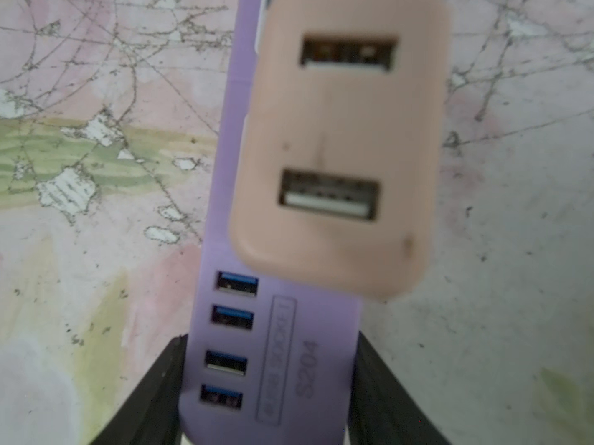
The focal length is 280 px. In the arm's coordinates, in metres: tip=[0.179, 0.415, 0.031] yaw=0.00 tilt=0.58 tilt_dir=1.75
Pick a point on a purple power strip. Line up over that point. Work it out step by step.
Purple power strip: pixel (283, 404)
Where the gripper would land: (262, 350)
Error right in the image ≈ 0.007 m
Error up in the image ≈ -0.006 m
Image right, in the arm's axes = (cos(yaw), sin(yaw)) = (cos(0.00), sin(0.00)) = (1.000, 0.000)
Image up, in the arm's axes = (-sin(yaw), cos(yaw)) = (0.000, 1.000)
Move = error right · image right + error up · image up = 0.007 · (1.000, 0.000) + (-0.006) · (0.000, 1.000) = (0.007, -0.006) m
Target = tip + move = (0.179, 0.415) + (0.007, -0.006) = (0.186, 0.409) m
Distance to move = √(0.007² + (-0.006)²) = 0.009 m
Lined up to begin with (within 0.02 m)? 0.009 < 0.02, so yes
